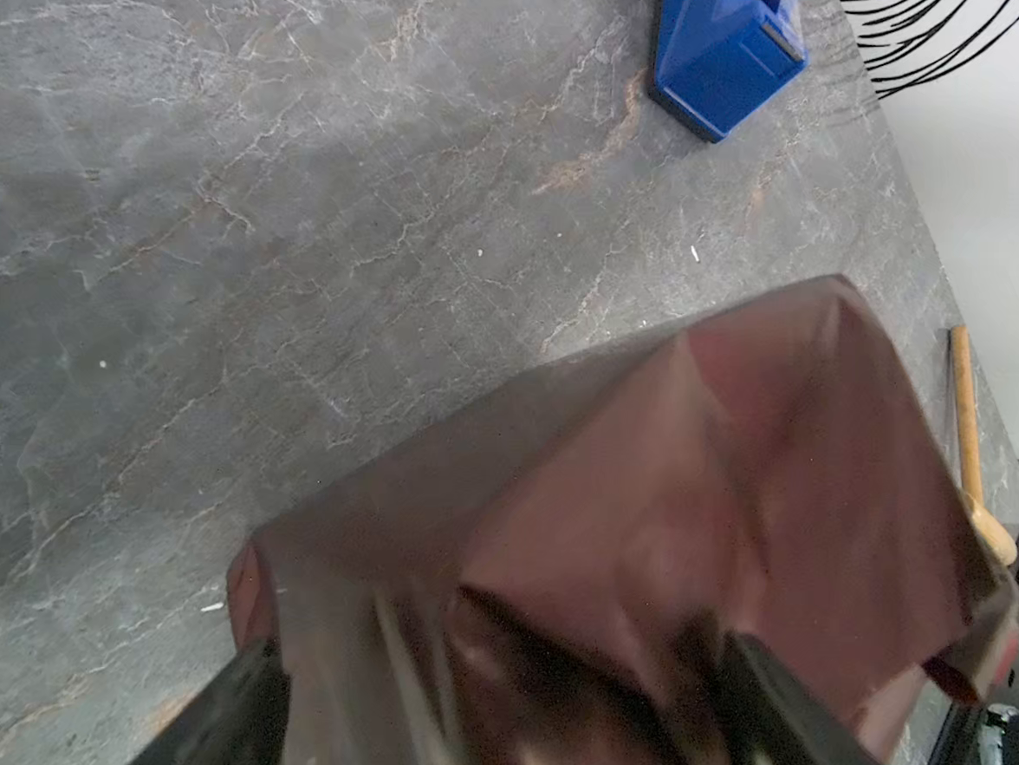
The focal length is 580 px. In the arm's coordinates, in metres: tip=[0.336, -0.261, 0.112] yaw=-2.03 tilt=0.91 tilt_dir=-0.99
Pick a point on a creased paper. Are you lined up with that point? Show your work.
Creased paper: pixel (666, 521)
Spot straight below the gripper: (503, 655)
Error right in the picture ≈ 0.020 m
Error up in the picture ≈ 0.020 m
Picture right, in the arm's axes = (cos(yaw), sin(yaw)) = (cos(-2.03), sin(-2.03)) = (-0.443, -0.896)
Picture up, in the arm's axes = (-sin(yaw), cos(yaw)) = (0.896, -0.443)
Move = error right × picture right + error up × picture up = 0.020 × (-0.443, -0.896) + 0.020 × (0.896, -0.443) = (0.009, -0.027) m
Goal = tip + move = (0.336, -0.261) + (0.009, -0.027) = (0.345, -0.288) m
Length of the move = √(0.009² + (-0.027)²) = 0.028 m
Lined up (within 0.02 m)? 0.028 ≥ 0.02, so no
